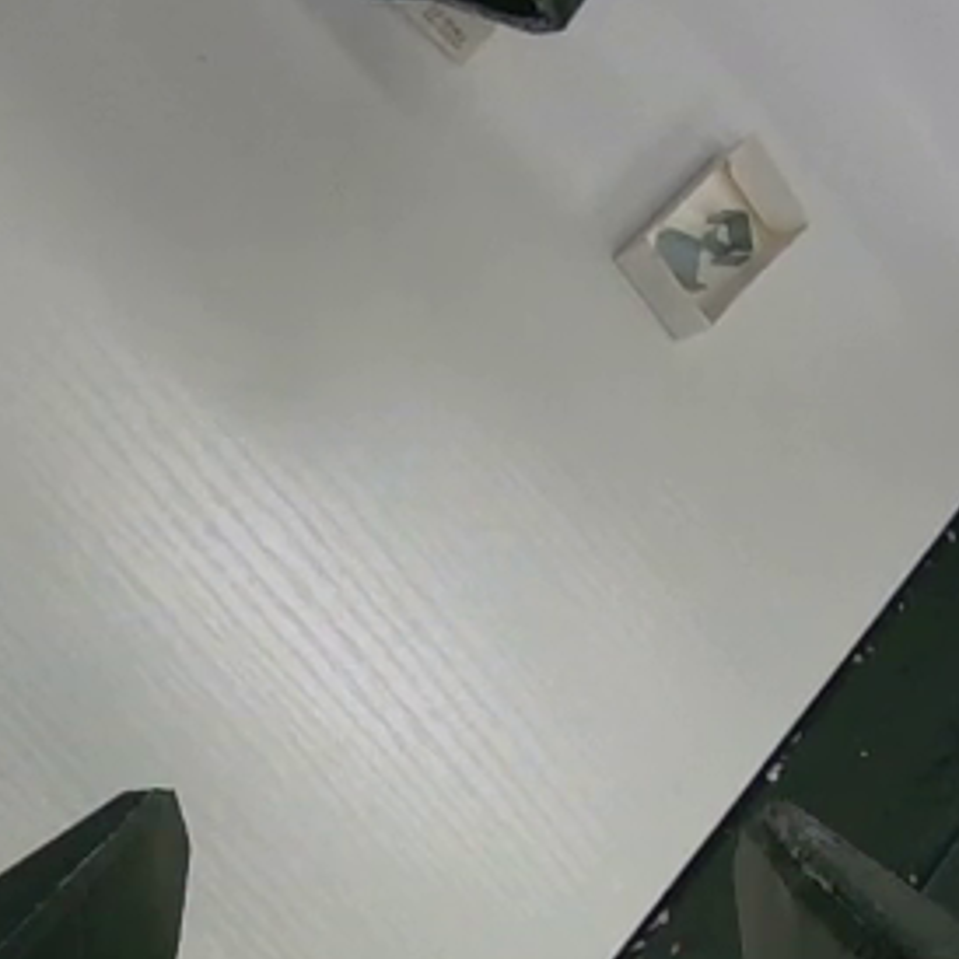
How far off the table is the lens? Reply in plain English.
The camera is 30.2 centimetres above the table.

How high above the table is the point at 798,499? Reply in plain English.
The point at 798,499 is 0.0 centimetres above the table.

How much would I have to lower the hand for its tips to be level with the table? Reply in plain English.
The tool tip's height over the table is 16.7 centimetres.

